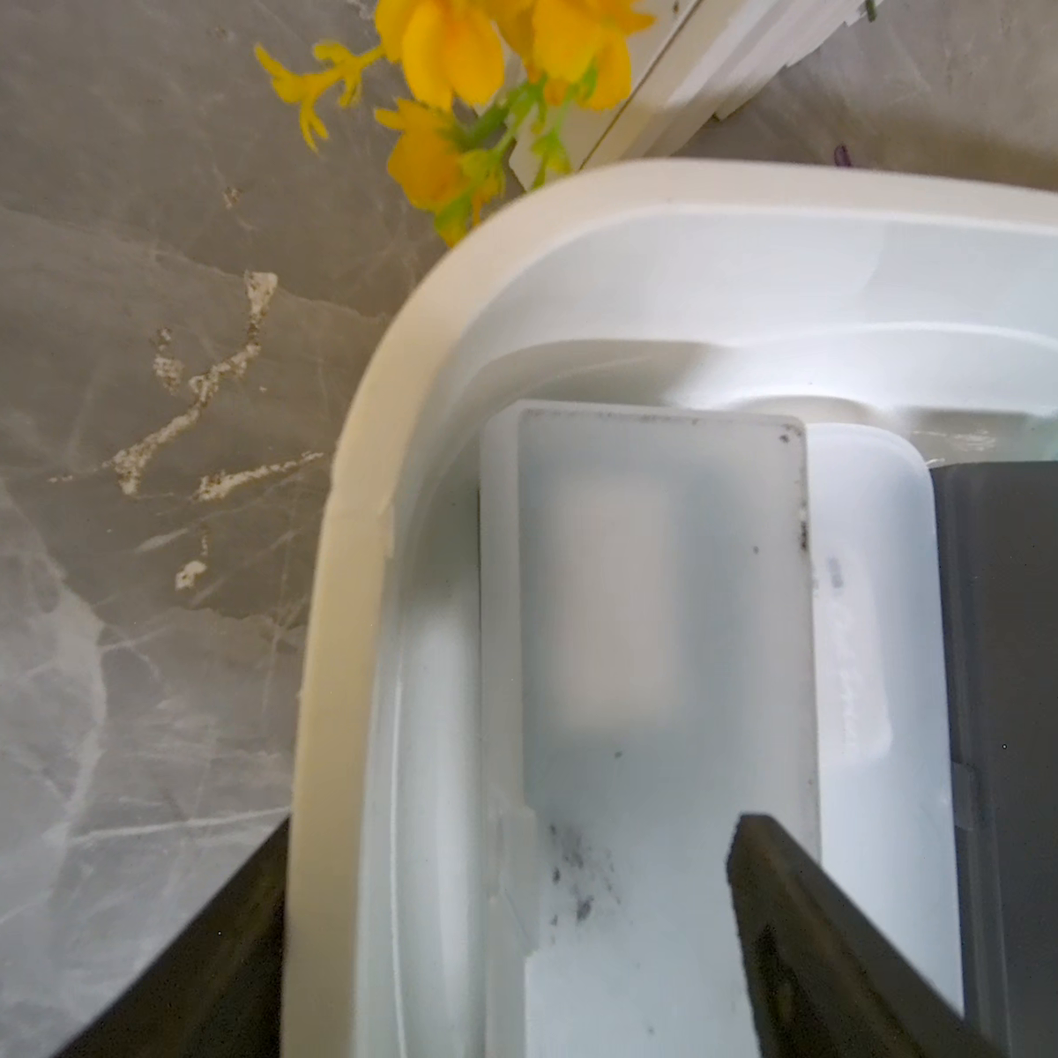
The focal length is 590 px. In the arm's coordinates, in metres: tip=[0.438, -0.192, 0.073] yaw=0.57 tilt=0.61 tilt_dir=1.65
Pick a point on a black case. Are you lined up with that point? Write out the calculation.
Black case: at (1037, 681)
Going straight down, the gripper lands at: (499, 813)
Error right in the picture ≈ 0.192 m
Error up in the picture ≈ 0.004 m
Picture right, in the arm's axes = (cos(yaw), sin(yaw)) = (cos(0.57), sin(0.57)) = (0.842, 0.540)
Picture up, in the arm's axes = (-sin(yaw), cos(yaw)) = (-0.540, 0.842)
Move = error right × picture right + error up × picture up = 0.192 × (0.842, 0.540) + 0.004 × (-0.540, 0.842) = (0.160, 0.107) m
Target = tip + move = (0.438, -0.192) + (0.160, 0.107) = (0.598, -0.085) m
Length of the move = √(0.160² + 0.107²) = 0.192 m
Lined up (within 0.02 m)? 0.192 ≥ 0.02, so no
